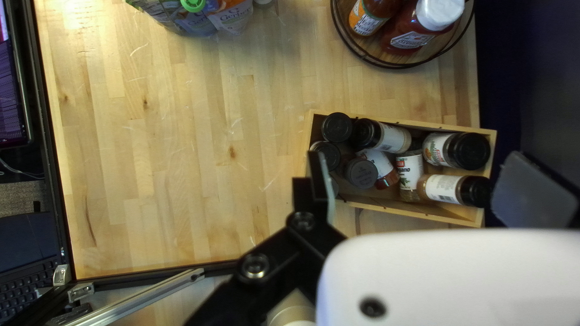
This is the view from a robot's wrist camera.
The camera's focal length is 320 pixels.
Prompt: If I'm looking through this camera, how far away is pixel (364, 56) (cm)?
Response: 55.1 cm

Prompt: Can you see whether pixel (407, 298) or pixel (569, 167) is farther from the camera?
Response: Pixel (569, 167)

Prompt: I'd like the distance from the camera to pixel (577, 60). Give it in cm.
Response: 56.7 cm

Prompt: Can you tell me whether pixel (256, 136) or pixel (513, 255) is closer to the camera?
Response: Pixel (513, 255)

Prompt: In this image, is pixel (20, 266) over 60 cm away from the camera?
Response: Yep

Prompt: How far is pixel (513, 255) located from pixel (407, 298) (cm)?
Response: 3.3 cm

